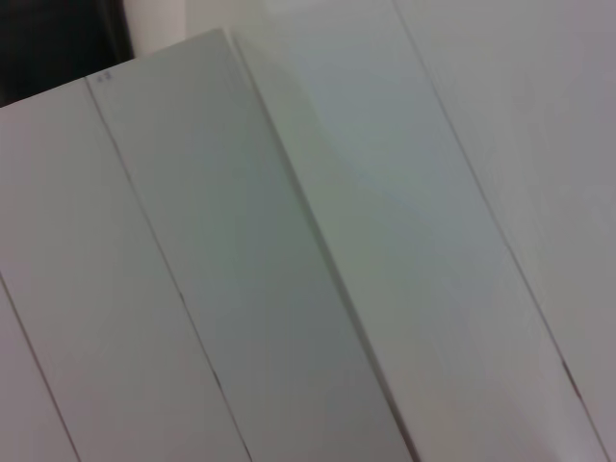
Please tell me the depth of the spot at pixel (451, 100) as seen from the camera. I need it in m.
Answer:
0.63
Say whether the spot at pixel (113, 182) is located less than 3.1 meters from the camera that shot this. Yes or no?
Answer:
yes
How far is the spot at pixel (225, 368) from me, looking through this camera in m?
Answer:
1.44
closer one? the spot at pixel (582, 311) / the spot at pixel (64, 188)
Answer:
spot at pixel (582, 311)
